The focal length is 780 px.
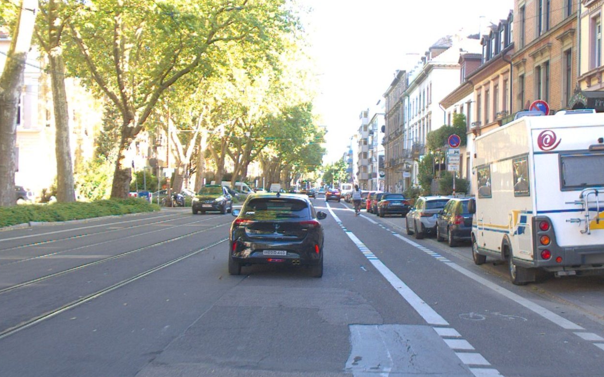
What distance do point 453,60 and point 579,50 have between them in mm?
39190

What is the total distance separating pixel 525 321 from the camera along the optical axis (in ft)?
31.8

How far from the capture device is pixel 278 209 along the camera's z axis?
45.1 feet

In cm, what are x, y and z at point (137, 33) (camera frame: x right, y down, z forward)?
(-1016, -919, 4909)

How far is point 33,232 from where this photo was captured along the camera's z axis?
26.3 m

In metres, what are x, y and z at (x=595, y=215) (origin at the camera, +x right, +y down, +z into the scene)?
(4.61, 0.40, 12.17)

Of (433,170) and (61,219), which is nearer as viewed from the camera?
(61,219)

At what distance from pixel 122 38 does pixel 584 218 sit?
4141 centimetres

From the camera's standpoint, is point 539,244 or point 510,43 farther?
point 510,43

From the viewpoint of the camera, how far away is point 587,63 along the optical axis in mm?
28978

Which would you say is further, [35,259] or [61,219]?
[61,219]

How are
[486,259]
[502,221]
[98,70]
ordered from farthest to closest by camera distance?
[98,70], [486,259], [502,221]

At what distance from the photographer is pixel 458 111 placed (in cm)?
5635

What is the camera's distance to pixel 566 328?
9285mm

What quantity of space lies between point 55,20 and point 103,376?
35534mm

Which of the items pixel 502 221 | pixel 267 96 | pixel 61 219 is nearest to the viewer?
pixel 502 221

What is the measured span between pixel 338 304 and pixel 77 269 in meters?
6.10

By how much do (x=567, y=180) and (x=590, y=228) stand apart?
2.62ft

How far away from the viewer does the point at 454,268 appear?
16.6 metres

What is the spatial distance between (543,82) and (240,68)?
20.8 m

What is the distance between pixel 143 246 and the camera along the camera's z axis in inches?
800

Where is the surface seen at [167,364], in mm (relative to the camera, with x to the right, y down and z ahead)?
(-1175, 1472, 6931)

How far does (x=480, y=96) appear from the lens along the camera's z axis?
162 feet
